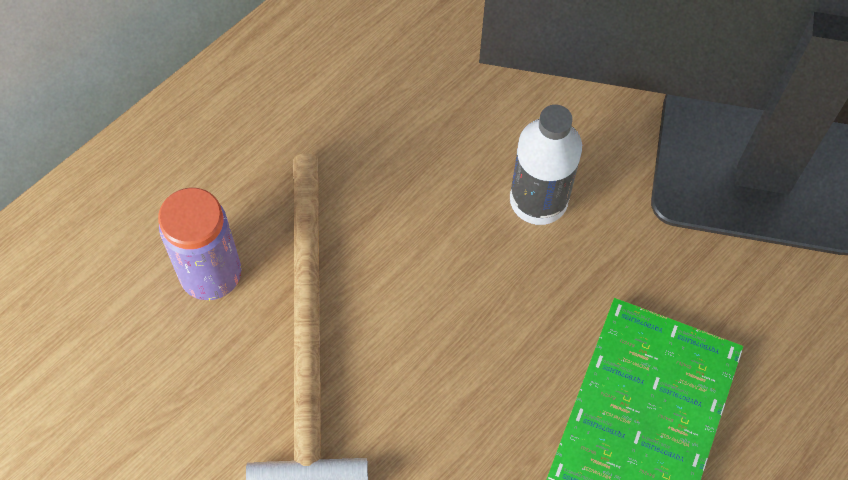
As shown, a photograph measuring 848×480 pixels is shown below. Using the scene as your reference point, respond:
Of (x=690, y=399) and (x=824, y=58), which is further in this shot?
(x=690, y=399)

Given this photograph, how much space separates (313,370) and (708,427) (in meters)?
0.375

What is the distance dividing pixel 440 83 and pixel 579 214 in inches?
8.27

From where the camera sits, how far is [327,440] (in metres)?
1.183

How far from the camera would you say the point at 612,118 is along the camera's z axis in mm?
1334

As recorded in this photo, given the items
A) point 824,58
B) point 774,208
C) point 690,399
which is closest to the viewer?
point 824,58

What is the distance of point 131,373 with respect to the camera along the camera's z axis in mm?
1208

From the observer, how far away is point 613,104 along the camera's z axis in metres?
1.341

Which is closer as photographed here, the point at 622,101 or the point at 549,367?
the point at 549,367

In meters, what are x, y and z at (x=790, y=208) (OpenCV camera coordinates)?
(0.373, -0.032, 1.280)

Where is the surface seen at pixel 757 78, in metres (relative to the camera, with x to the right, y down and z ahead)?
(0.308, -0.149, 1.160)

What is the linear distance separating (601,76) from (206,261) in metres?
0.413

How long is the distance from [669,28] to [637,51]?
48mm

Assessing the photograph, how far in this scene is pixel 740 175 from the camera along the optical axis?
1271 millimetres

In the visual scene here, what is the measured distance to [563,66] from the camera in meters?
1.202

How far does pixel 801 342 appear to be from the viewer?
1230 mm

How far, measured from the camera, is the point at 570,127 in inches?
45.14
